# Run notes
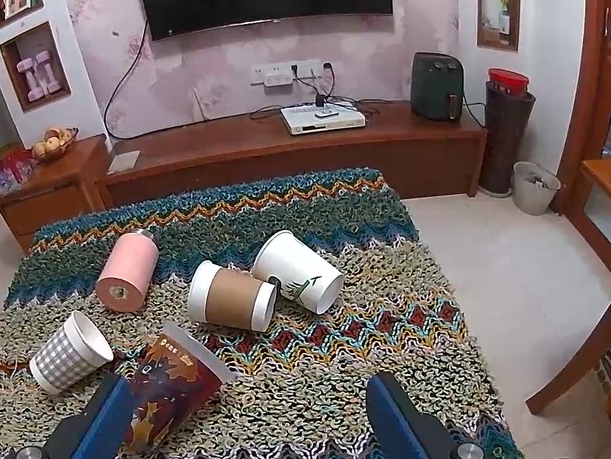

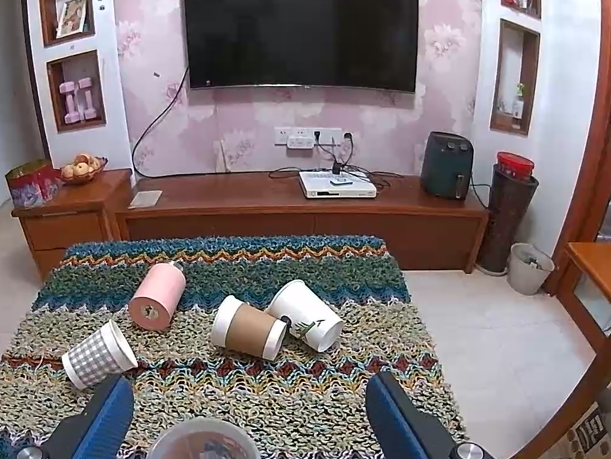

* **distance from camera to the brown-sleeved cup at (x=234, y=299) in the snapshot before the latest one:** 382 millimeters
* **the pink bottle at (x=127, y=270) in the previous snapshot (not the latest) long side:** 112 millimeters
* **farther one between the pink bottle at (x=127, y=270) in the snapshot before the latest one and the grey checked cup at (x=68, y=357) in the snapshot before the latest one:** the pink bottle
